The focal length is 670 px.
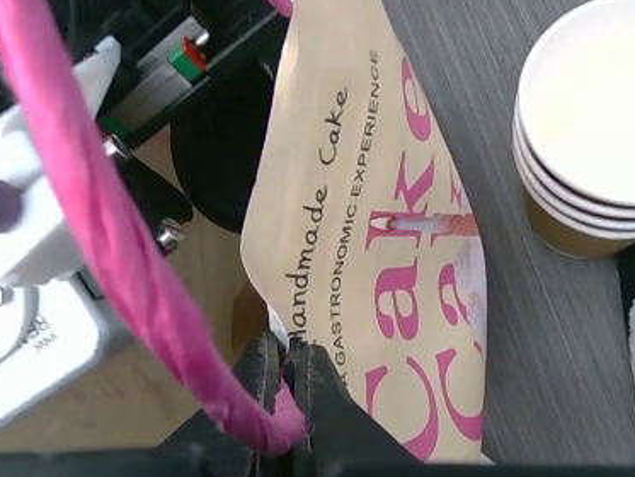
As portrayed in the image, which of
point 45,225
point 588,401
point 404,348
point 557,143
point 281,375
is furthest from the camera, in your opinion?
point 588,401

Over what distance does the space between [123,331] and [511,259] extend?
0.292m

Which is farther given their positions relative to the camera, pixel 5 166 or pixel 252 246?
pixel 252 246

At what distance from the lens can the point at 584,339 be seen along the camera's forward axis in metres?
0.358

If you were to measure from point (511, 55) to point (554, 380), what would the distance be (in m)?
0.194

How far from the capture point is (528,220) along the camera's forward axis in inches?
14.66

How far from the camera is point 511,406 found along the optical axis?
0.357 m

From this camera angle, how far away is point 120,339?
123mm

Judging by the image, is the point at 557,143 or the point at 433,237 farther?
the point at 557,143

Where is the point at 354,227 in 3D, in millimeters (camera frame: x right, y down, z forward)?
(9, -3, 168)

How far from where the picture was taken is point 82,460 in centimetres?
3.8

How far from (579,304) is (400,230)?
0.212m

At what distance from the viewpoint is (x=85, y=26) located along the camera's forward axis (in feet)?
0.527

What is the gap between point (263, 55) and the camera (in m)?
0.160

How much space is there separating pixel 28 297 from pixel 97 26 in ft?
0.254

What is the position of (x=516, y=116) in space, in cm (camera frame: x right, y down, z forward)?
(7.9, -4.8, 27.1)

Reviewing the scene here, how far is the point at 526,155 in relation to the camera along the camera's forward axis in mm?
268

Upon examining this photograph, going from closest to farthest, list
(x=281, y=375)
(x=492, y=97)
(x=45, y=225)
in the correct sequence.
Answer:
(x=45, y=225) → (x=281, y=375) → (x=492, y=97)

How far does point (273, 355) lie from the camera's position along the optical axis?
5.27 inches

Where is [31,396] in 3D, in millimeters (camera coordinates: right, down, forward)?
(-53, 29, 121)

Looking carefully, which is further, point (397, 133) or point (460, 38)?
point (460, 38)

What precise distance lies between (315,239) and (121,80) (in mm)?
59

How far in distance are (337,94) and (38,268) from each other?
3.14 inches
